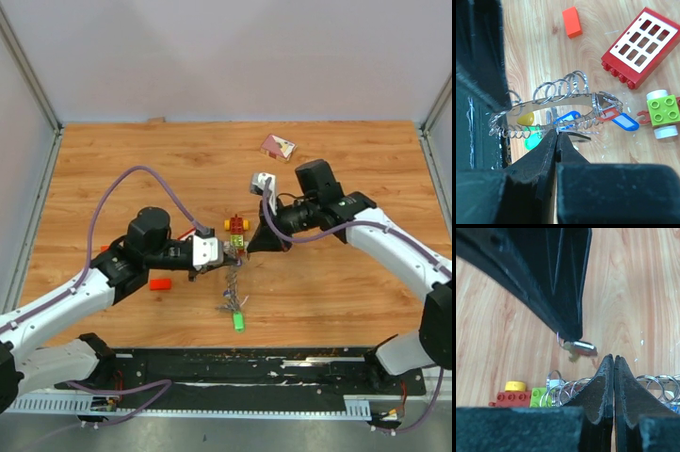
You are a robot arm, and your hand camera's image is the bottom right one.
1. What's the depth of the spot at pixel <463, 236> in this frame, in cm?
Maybe 13.9 cm.
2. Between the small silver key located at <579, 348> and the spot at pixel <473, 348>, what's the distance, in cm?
Best guess: 31.9 cm.
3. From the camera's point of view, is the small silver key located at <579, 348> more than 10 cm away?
yes
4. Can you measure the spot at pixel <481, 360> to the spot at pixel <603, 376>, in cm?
The distance is about 36.2 cm.
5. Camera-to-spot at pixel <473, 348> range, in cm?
45.8 cm from the camera.
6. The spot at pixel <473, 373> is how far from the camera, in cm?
About 43.6 cm.
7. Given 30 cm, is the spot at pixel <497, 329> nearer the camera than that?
no
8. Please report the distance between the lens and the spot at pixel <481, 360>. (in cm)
It's 44.0 cm away.
